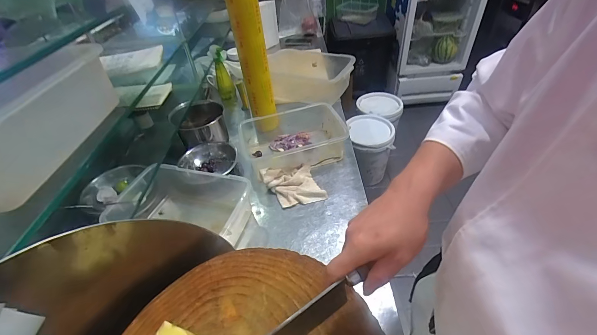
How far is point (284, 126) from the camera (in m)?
0.82
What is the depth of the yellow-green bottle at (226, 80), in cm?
116.4
